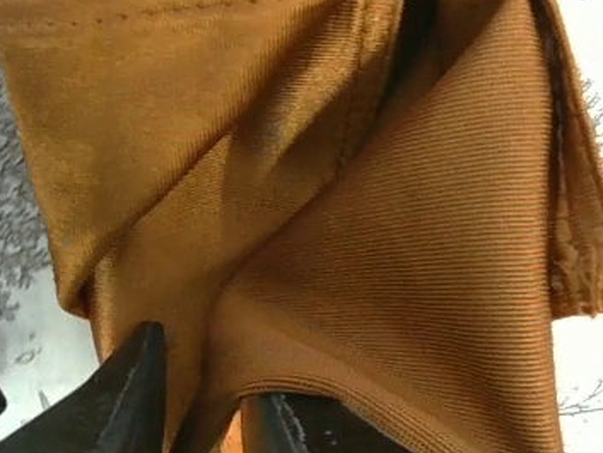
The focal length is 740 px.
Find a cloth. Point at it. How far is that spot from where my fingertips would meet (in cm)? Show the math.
Where the fingertips would meet: pixel (201, 339), depth ≈ 14.9 cm
Cloth: pixel (306, 129), depth ≈ 13.1 cm
Ahead = object depth − fingertip depth = 13.1 − 14.9 = -1.8 cm
Right of the fingertips ≈ 1.9 cm
Down from the fingertips ≈ -3.9 cm
Distance = √(ahead² + right² + down²) = √((-1.8)² + 1.9² + (-3.9)²) = 4.7 cm
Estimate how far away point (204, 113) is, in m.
0.126
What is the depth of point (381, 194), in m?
0.126
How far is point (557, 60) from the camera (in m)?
0.128
